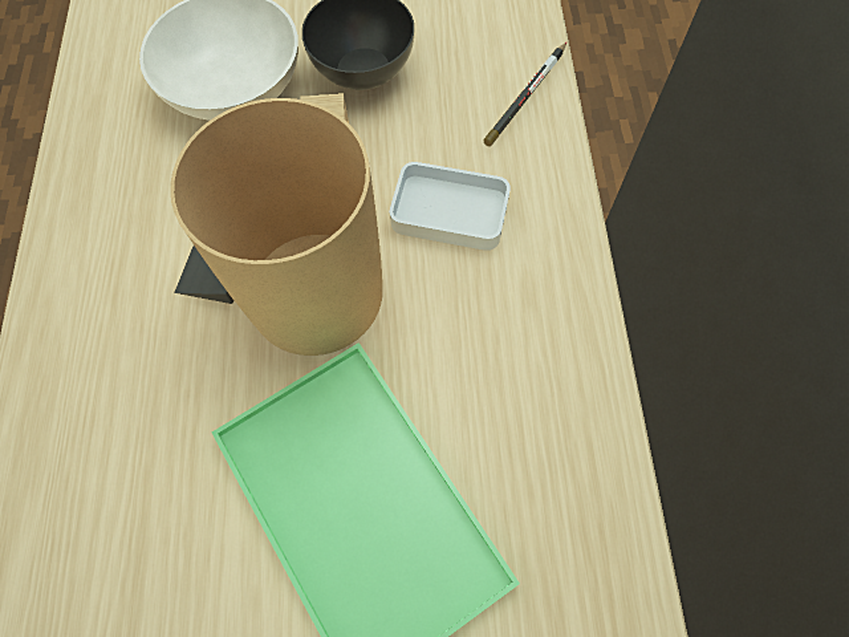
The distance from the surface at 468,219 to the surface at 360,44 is 0.222 metres.
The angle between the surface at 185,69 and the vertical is 53°.
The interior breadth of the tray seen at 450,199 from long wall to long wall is 0.057 metres.
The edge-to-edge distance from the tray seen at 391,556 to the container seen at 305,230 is 0.006 metres.
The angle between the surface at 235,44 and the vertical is 57°.
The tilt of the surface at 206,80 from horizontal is 2°.
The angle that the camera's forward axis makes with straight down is 24°.
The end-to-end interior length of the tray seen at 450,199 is 0.090 metres.
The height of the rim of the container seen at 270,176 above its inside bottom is 0.159 metres.
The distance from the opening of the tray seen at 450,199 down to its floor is 0.017 metres.
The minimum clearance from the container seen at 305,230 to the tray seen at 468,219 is 0.030 metres.
